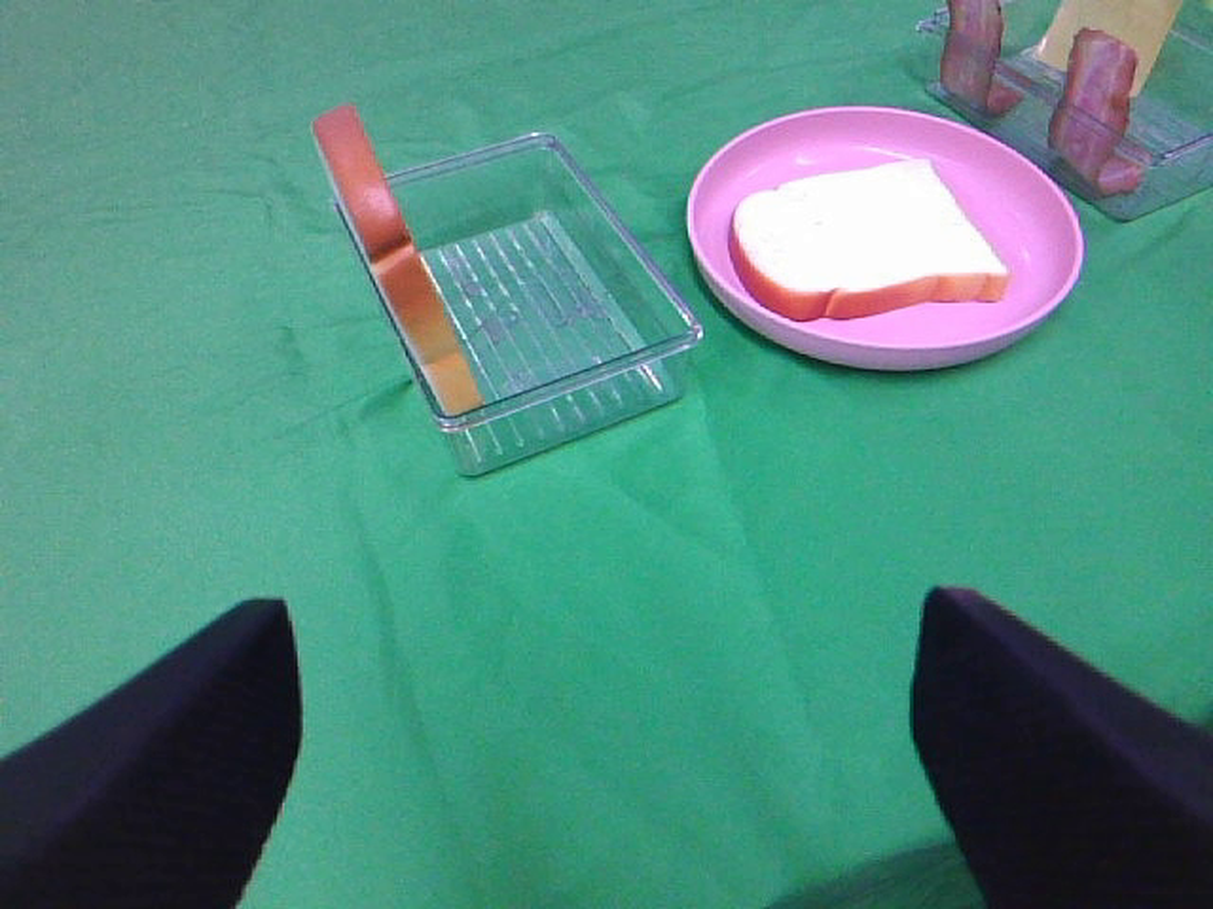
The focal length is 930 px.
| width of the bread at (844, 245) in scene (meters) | 0.133 |
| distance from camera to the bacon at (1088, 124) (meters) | 0.545 |
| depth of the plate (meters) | 0.541 |
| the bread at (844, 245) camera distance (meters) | 0.511 |
